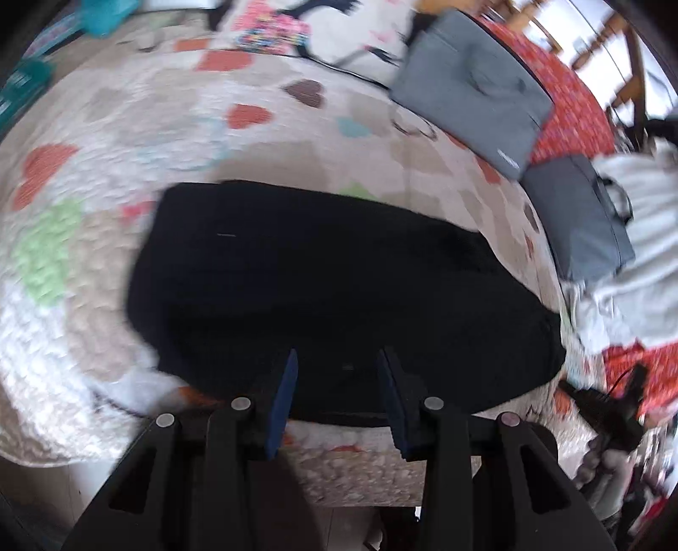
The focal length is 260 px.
Along the camera's viewing axis, the spot at pixel (391, 77) is 38 cm out.
Of the two, the spot at pixel (484, 86) and the spot at pixel (137, 418), the one nearest the camera is the spot at pixel (137, 418).
The spot at pixel (204, 340) sits 15 cm from the camera.
The camera is separated from the spot at pixel (403, 115) by 40 cm.
The direct distance between the spot at pixel (336, 271) and the spot at pixel (204, 340) works out to 10 cm.
The spot at pixel (336, 271) is at a depth of 19 cm.
The distance from the spot at pixel (391, 77) to the spot at pixel (137, 418) is 62 cm.
